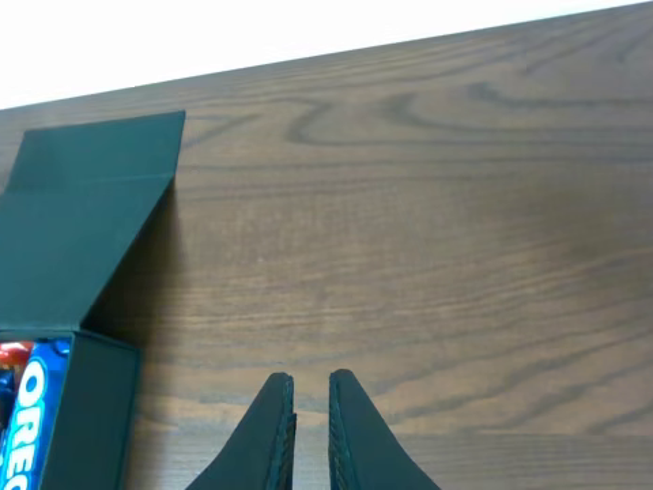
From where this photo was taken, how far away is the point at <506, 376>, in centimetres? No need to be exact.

~31 cm

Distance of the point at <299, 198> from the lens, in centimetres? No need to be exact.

~39 cm

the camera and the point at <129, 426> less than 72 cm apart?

yep

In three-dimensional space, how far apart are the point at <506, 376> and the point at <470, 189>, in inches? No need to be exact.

~6 in

